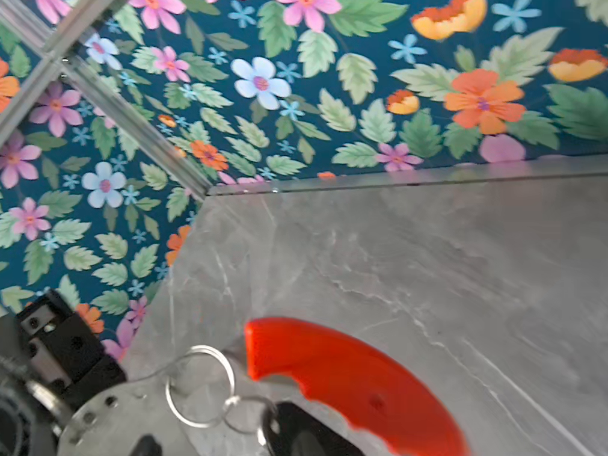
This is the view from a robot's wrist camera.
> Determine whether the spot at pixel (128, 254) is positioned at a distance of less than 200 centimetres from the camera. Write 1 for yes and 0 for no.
1
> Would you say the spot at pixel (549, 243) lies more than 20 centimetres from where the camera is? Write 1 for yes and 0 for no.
1
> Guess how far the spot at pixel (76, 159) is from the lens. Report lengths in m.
Estimated at 0.714 metres.
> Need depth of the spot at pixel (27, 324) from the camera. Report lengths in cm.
The depth is 19.7 centimetres.
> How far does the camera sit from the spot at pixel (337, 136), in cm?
59.8 centimetres or so.
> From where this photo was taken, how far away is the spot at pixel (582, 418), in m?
It's roughly 0.349 metres from the lens.
